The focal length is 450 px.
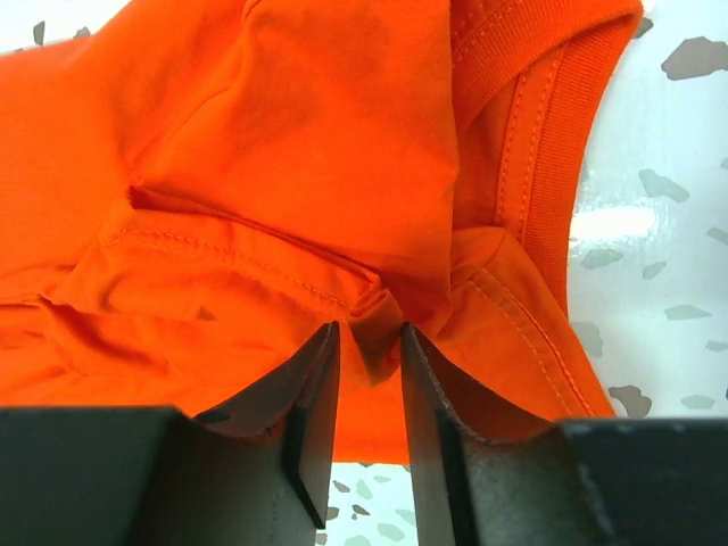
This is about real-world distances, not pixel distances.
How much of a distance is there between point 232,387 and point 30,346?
11.5 cm

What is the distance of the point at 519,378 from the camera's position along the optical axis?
0.177 m

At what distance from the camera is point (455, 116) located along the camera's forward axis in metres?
0.150

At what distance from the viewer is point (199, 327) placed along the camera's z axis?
0.663 ft

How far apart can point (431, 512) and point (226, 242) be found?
0.124 m

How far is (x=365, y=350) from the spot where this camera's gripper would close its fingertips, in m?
0.008

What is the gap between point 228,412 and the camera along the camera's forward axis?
7.6 centimetres

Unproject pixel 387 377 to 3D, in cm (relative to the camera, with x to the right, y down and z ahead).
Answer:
(0.5, 3.5, 16.3)

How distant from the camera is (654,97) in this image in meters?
0.144

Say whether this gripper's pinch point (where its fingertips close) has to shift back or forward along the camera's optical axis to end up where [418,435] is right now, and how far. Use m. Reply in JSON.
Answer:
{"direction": "back", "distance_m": 0.053}

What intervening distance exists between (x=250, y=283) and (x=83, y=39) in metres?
0.110

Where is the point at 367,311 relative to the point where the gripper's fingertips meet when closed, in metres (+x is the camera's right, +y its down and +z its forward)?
(0.000, -0.008, 0.000)

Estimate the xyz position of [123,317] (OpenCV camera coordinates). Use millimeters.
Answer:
(-117, 18, 207)

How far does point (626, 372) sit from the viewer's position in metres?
0.181

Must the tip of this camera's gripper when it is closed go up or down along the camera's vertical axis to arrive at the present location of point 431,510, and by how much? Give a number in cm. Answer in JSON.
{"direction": "down", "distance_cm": 2.1}

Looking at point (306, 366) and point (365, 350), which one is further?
point (365, 350)

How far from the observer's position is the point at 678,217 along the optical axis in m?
0.156

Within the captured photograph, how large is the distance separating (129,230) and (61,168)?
1.69 inches

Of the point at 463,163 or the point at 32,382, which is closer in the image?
the point at 463,163

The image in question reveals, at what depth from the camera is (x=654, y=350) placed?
0.575 ft

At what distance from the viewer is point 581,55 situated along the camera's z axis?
0.139m

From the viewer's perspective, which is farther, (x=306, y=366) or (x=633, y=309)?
(x=633, y=309)

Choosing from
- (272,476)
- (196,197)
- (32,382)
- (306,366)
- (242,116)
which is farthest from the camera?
(32,382)

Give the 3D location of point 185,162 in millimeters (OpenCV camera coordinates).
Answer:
(-68, -43, 161)

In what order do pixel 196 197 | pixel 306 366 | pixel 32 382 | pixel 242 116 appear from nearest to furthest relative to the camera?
pixel 306 366, pixel 242 116, pixel 196 197, pixel 32 382

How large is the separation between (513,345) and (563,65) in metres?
0.099
